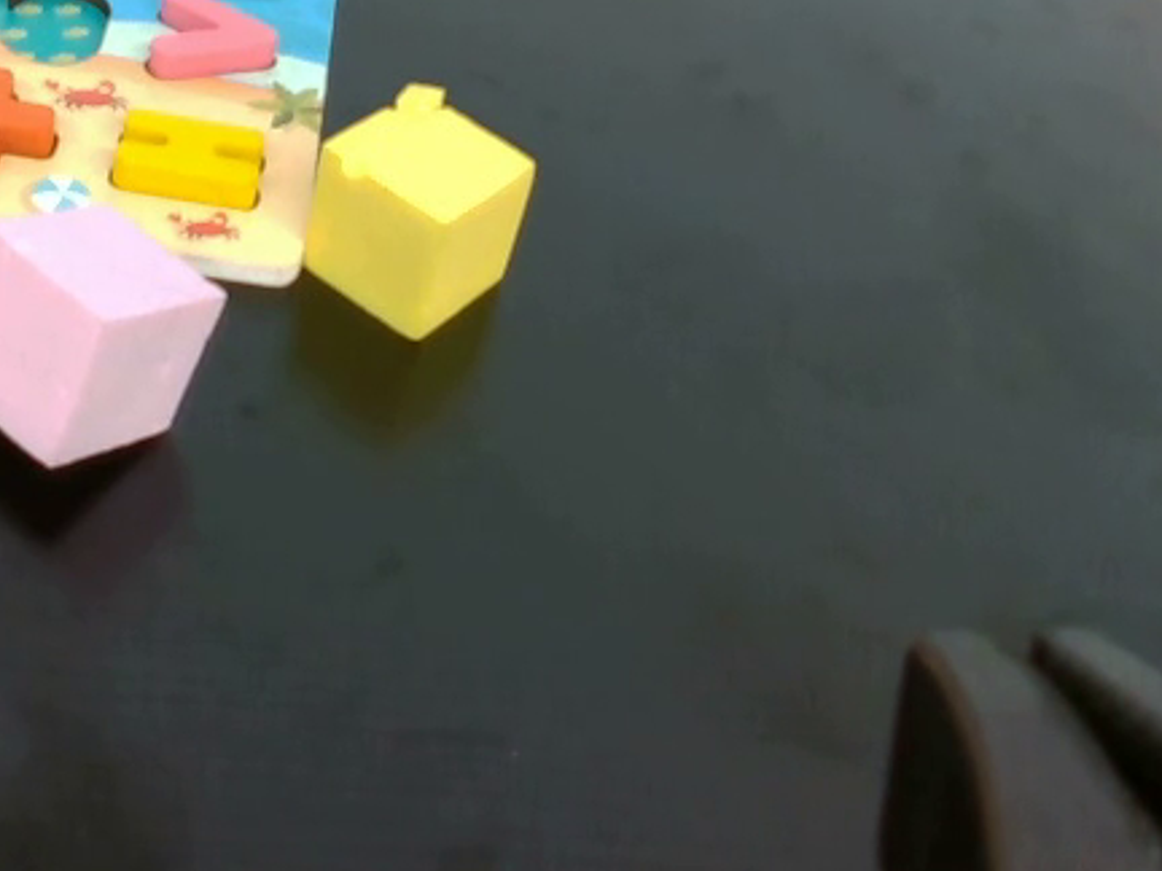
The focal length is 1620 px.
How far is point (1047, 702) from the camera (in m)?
0.099
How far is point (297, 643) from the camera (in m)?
0.254
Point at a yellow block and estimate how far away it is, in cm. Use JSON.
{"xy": [184, 159], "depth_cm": 32.1}
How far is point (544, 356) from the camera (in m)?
0.315
